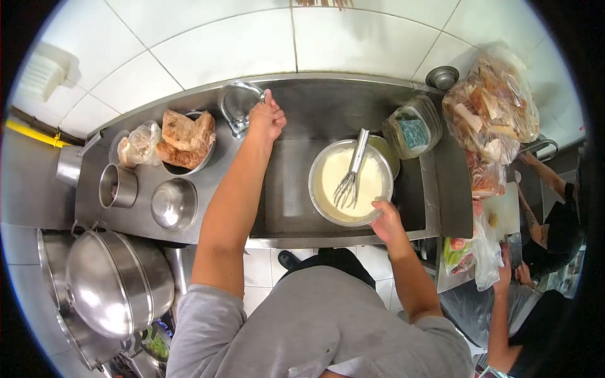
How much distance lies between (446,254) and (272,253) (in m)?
1.11

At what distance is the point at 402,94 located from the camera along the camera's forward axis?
41.4 cm

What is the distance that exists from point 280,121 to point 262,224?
16.53 inches

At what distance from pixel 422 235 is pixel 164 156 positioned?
75.4 centimetres

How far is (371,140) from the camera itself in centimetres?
63.7

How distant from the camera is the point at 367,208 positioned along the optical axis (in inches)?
17.12

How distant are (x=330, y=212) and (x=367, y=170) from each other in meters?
0.14

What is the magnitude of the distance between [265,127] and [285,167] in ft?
1.29

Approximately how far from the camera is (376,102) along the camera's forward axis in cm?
48.2

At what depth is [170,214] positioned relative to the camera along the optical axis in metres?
0.45

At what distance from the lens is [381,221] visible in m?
0.40

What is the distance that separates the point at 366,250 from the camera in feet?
3.92

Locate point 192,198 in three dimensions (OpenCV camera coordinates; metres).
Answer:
(-0.294, 0.020, 0.492)

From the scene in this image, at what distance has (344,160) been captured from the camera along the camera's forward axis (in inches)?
17.79

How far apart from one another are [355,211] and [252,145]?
0.905 feet

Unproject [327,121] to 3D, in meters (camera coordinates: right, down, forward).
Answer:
(0.103, -0.234, 0.614)

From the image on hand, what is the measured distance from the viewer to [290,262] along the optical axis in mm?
1236

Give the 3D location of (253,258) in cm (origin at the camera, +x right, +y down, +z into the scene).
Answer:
(-29.1, 45.7, 125.7)
